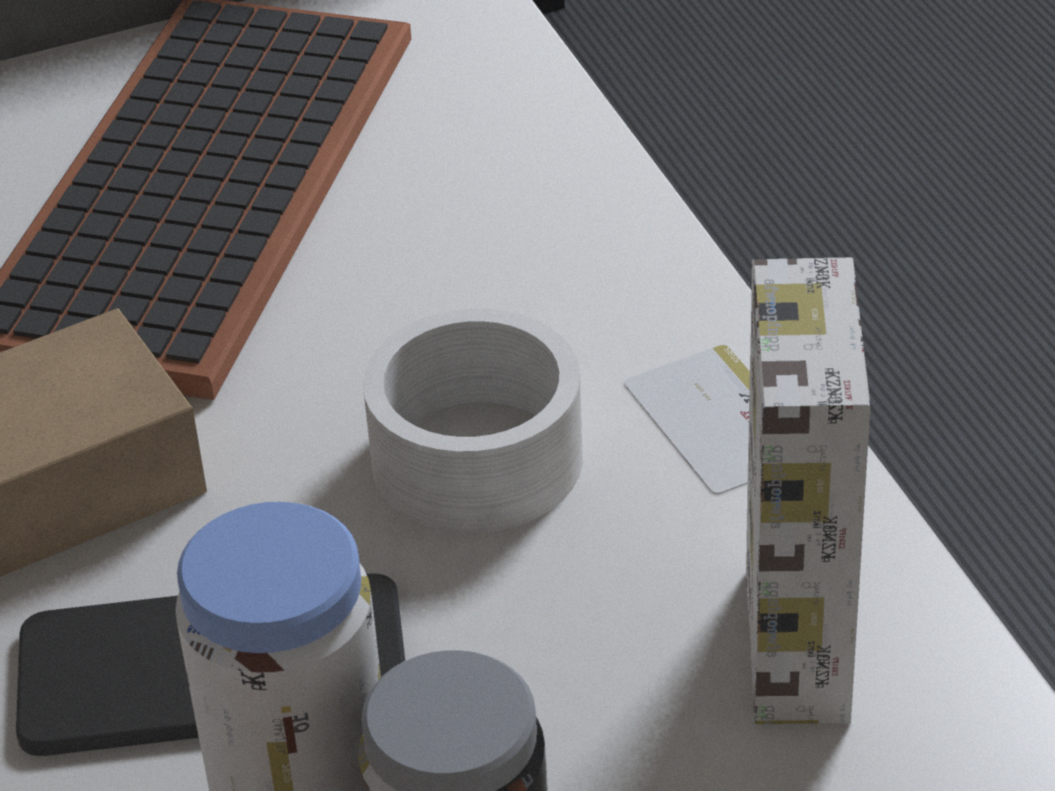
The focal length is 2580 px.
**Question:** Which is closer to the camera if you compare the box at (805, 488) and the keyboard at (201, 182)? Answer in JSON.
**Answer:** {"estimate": "box"}

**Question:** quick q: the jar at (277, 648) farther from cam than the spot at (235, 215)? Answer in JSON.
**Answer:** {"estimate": false}

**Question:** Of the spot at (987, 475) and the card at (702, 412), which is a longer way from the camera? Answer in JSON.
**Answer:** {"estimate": "spot at (987, 475)"}

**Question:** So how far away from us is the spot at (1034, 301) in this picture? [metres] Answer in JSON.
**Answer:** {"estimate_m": 2.468}

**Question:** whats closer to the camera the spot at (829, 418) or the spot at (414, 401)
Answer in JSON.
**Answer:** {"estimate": "spot at (829, 418)"}

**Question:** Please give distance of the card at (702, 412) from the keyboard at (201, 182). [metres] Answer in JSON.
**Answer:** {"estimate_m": 0.291}

